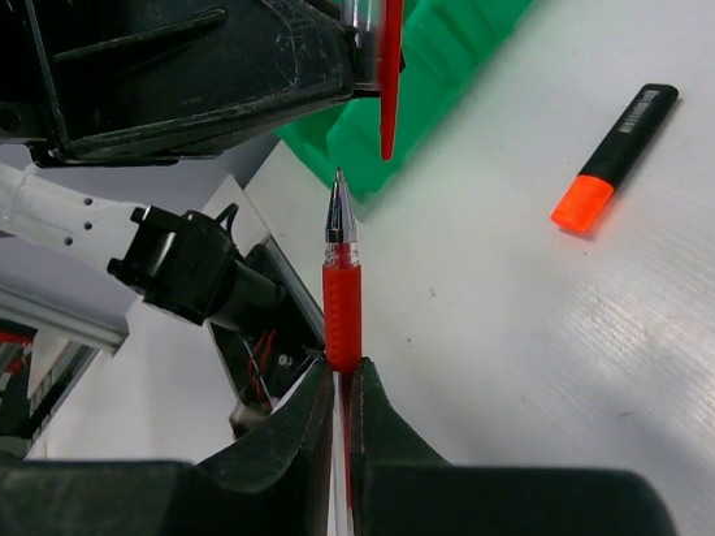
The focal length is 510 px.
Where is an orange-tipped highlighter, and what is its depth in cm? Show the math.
Location: (632, 133)
Endpoints: (565, 228), (664, 85)
Span in the image = sqrt((664 - 565)**2 + (228 - 85)**2) = 174 px
Physical span ~ 10.6 cm
Depth = focal length * physical span / span in the image = 510 * 10.6 / 174 = 31.1 cm
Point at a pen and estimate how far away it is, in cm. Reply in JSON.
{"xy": [341, 272], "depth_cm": 13.3}
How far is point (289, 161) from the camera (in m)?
0.630
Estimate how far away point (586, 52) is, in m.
0.379
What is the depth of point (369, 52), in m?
0.109
